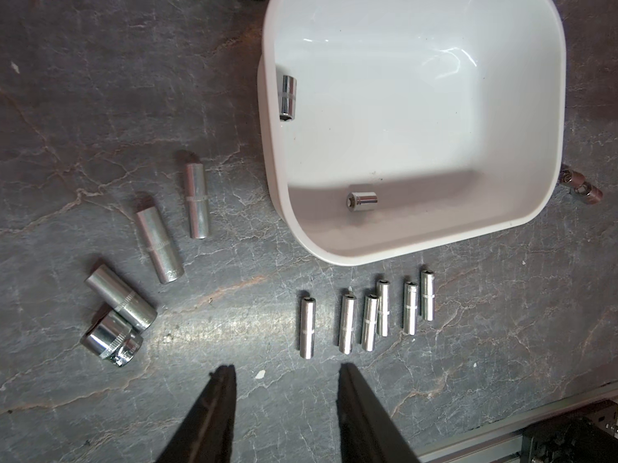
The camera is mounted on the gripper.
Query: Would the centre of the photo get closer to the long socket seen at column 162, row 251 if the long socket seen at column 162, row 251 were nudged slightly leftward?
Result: No
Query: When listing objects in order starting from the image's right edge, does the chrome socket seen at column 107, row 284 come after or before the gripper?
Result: After
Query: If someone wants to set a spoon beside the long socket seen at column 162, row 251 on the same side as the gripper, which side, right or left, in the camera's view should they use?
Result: Right
